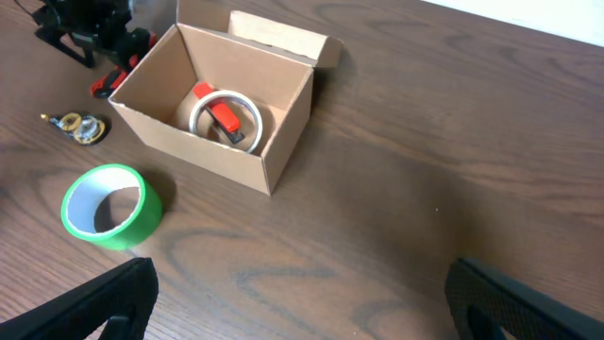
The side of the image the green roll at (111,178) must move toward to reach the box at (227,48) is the right.
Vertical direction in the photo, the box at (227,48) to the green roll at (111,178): down.
